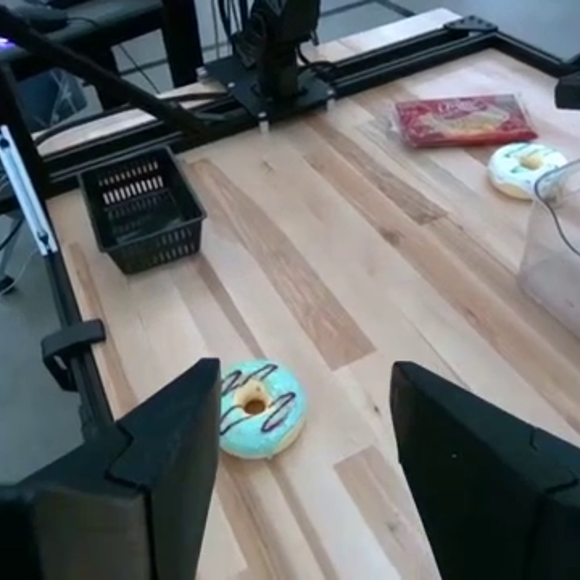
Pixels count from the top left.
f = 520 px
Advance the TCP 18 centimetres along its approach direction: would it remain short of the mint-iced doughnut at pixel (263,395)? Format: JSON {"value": true}
